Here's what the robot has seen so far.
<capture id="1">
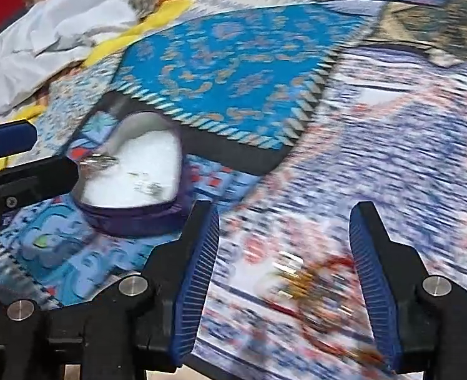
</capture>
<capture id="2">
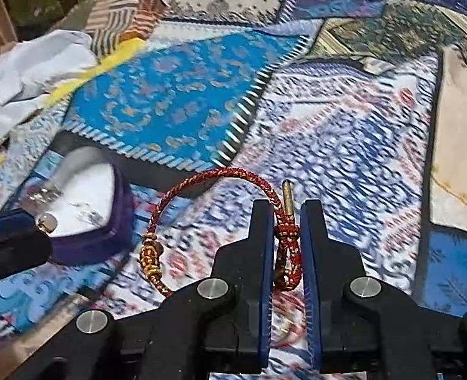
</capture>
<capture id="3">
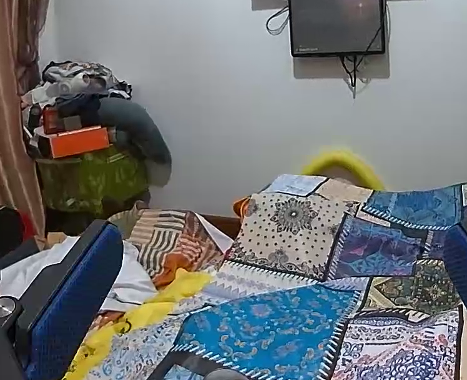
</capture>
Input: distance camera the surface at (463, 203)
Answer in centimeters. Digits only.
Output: 86
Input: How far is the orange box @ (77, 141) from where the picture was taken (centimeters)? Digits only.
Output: 164
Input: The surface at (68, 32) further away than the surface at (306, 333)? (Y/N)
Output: Y
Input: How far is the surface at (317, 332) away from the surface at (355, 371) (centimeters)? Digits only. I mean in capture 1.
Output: 3
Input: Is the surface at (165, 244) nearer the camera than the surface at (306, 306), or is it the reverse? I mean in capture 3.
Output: surface at (306, 306)
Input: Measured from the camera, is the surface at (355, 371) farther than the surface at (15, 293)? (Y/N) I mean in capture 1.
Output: N
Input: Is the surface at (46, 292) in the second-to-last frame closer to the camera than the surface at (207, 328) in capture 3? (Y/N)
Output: Y
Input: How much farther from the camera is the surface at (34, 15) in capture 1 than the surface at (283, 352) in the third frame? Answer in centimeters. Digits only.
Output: 31
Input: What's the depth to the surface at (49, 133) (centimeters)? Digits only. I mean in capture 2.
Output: 42
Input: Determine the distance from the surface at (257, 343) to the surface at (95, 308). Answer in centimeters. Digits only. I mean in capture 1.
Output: 13
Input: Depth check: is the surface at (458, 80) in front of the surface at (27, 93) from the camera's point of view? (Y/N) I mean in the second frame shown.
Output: Y
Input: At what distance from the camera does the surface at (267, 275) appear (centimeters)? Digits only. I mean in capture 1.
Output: 21
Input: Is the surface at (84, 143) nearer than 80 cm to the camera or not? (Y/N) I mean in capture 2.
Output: Y
